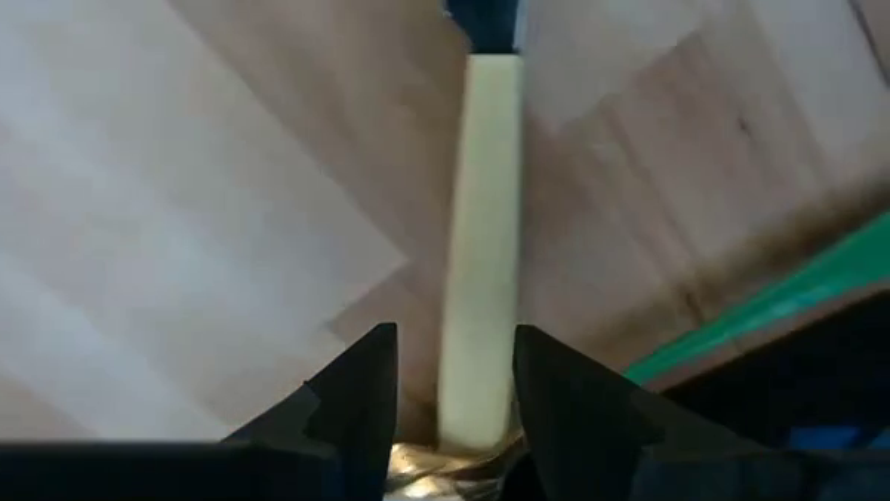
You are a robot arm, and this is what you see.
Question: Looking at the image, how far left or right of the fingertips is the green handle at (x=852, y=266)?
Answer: The left/right gap between the gripper fingers and the green handle at (x=852, y=266) measures 8.5 centimetres right.

